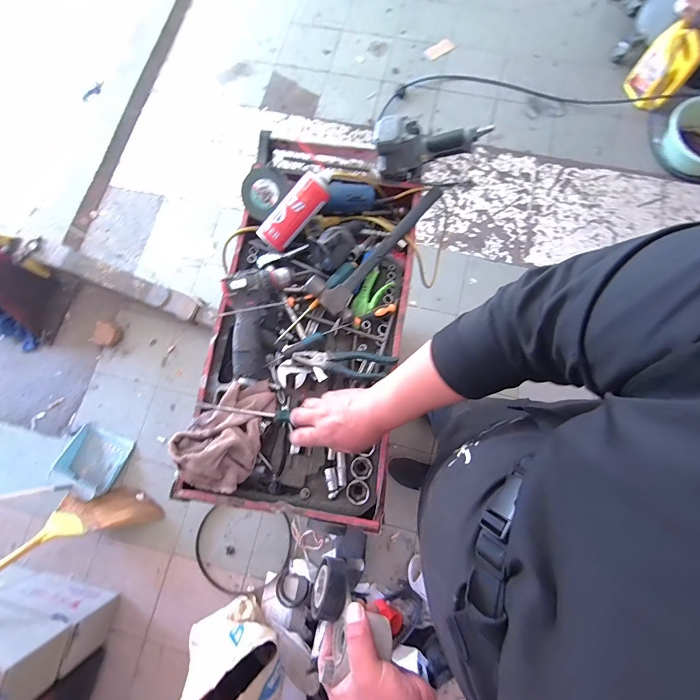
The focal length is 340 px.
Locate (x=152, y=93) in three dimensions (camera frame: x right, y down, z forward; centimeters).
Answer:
(-103.8, -134.6, 180.1)

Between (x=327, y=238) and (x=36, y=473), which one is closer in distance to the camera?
(x=327, y=238)

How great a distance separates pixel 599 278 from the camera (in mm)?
262

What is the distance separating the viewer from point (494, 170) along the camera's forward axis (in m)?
1.689

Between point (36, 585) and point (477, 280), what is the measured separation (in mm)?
2076

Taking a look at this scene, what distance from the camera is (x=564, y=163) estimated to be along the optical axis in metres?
1.694

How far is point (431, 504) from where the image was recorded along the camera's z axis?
0.410 meters

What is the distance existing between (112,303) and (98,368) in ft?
0.965

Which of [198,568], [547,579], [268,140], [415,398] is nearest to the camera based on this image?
[547,579]

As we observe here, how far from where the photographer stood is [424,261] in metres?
1.639

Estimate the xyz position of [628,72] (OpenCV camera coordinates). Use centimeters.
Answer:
(144.1, -143.8, 178.0)

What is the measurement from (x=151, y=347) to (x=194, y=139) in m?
1.119

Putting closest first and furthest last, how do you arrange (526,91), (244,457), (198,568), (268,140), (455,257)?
(244,457), (268,140), (198,568), (455,257), (526,91)

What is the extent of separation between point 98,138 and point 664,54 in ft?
8.930

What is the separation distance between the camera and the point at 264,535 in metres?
1.341

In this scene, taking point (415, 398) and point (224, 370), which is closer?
point (415, 398)

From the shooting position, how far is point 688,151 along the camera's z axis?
5.356 feet

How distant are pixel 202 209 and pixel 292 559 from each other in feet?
5.195

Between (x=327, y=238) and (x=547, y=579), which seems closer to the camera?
(x=547, y=579)

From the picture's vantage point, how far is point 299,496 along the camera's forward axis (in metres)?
0.636

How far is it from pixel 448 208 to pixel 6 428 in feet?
7.127

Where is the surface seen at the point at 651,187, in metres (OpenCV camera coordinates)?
(1.457, -0.787, 1.660)

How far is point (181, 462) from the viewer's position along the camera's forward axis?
0.550m
